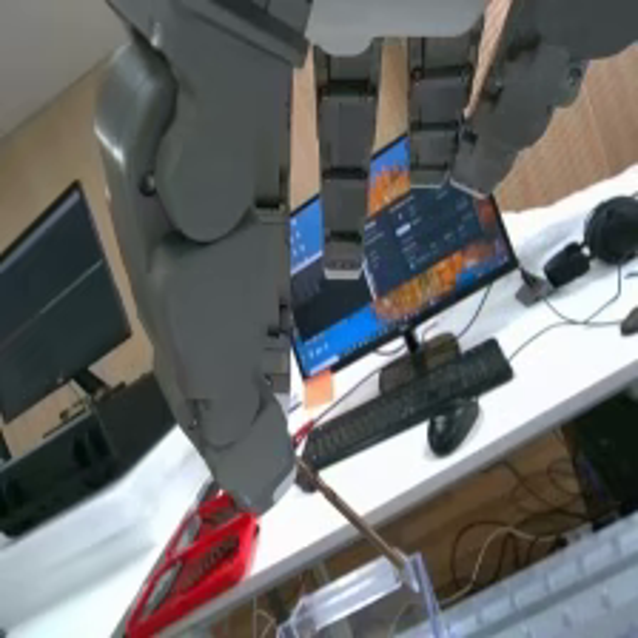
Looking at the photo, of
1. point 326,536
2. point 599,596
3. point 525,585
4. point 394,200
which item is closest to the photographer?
point 599,596

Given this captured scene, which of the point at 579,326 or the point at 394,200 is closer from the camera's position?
the point at 579,326

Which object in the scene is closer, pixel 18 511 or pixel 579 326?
pixel 579 326

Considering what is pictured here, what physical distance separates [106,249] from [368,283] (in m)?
2.535

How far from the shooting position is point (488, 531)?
1.562 m

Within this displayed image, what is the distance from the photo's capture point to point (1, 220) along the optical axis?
2.827 metres

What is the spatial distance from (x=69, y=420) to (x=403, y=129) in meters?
2.316

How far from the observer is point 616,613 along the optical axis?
232 mm

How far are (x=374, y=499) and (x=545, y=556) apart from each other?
1.073m

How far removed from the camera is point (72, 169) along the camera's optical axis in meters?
2.782

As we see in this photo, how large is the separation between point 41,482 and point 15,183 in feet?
8.545

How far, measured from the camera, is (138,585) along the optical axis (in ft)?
2.602

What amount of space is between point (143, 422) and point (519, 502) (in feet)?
4.709

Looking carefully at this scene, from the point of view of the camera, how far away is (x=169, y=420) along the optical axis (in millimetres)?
1158

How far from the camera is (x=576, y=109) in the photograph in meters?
2.324

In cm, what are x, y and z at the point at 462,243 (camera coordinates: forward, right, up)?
(90.0, 32.2, 12.9)

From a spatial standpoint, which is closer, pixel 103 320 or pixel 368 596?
pixel 368 596

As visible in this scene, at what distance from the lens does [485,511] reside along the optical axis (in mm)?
1649

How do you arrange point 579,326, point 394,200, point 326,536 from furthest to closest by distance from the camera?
point 394,200 > point 579,326 > point 326,536

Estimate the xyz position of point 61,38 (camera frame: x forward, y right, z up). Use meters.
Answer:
(2.384, -1.612, 1.296)

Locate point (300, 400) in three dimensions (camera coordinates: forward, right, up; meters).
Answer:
(1.264, -0.073, -0.201)

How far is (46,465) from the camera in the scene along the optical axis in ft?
3.137

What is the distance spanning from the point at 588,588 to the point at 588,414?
2.730 ft
